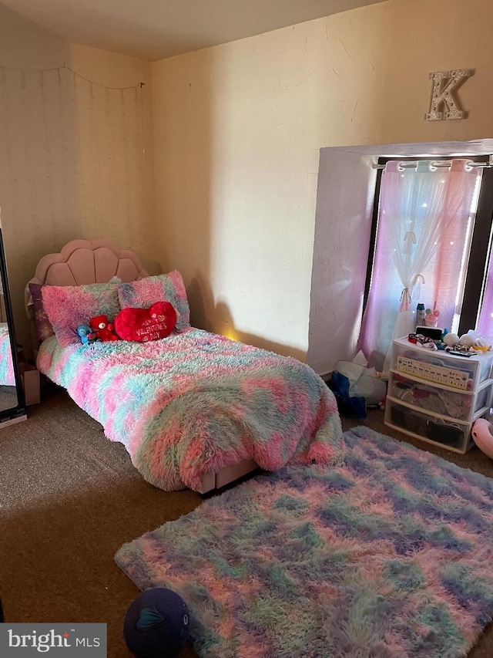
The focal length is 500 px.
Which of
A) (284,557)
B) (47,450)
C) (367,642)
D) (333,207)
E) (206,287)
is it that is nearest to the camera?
(367,642)

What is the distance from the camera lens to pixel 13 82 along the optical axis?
10.5 feet

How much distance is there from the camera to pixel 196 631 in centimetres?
163

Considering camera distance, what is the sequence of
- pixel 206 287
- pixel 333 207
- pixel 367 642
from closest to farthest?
pixel 367 642 → pixel 333 207 → pixel 206 287

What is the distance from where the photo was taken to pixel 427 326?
10.7 ft

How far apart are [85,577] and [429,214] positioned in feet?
9.23

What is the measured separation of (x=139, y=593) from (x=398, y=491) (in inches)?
50.3

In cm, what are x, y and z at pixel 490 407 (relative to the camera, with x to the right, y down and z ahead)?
(146, 47, 300)

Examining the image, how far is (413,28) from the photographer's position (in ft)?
7.92

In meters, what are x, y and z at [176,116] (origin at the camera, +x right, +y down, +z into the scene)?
(-0.54, -1.61, 3.82)

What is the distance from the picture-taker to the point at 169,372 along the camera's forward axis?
2.69m

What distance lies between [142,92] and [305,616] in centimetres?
370

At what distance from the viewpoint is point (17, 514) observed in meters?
2.20

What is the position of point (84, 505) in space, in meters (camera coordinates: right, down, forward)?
(-0.73, 0.80, 2.27)

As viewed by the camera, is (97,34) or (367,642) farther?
(97,34)

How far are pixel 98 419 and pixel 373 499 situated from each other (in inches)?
58.5

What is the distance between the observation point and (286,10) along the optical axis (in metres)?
2.65

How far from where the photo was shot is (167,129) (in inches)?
154

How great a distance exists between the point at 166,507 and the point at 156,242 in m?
2.54

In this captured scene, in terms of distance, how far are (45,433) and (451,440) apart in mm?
2351

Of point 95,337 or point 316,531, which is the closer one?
point 316,531

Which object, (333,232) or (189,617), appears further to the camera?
(333,232)

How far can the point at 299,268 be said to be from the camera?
3.23 meters
